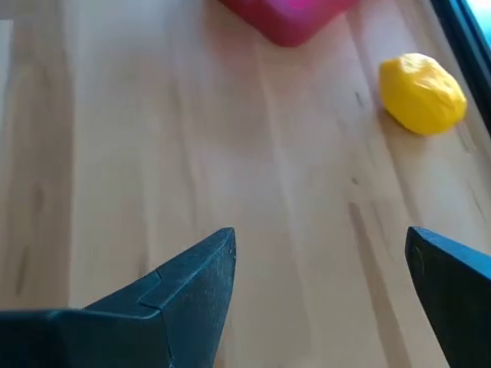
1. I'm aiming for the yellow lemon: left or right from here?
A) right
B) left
A
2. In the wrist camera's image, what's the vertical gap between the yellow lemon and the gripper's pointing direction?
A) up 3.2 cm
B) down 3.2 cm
A
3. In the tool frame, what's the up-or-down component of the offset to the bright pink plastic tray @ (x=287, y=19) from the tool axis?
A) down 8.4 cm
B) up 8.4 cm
B
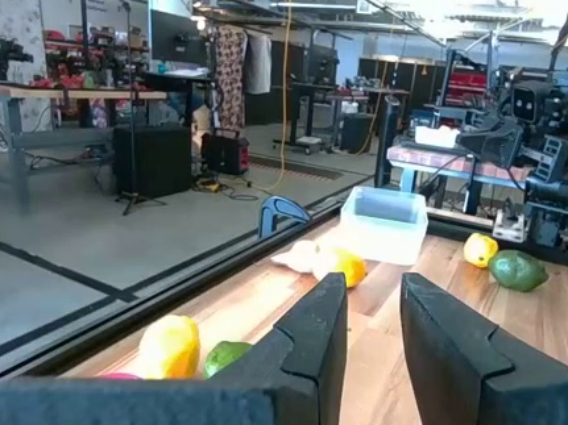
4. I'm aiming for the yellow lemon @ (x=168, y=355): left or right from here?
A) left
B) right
A
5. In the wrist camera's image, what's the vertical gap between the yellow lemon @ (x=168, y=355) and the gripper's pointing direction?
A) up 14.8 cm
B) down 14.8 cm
B
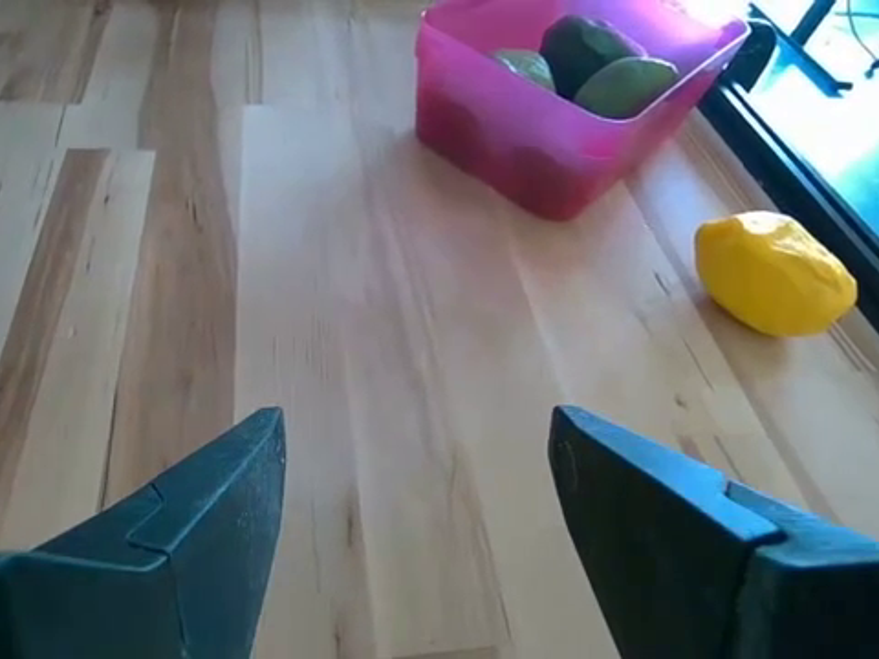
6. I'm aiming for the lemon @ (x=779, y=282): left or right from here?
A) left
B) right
B
